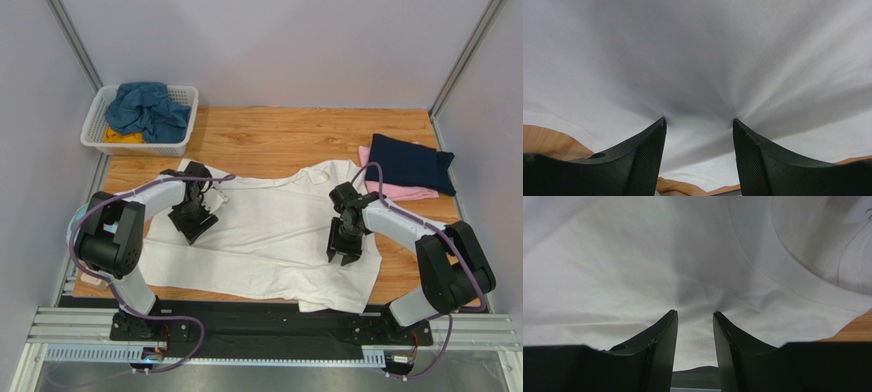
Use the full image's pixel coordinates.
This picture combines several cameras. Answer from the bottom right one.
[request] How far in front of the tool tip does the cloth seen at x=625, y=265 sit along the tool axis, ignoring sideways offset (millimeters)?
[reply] 21
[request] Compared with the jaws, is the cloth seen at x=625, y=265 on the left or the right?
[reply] left
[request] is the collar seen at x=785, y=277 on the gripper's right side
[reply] yes
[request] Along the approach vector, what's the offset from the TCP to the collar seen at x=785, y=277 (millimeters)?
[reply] 9
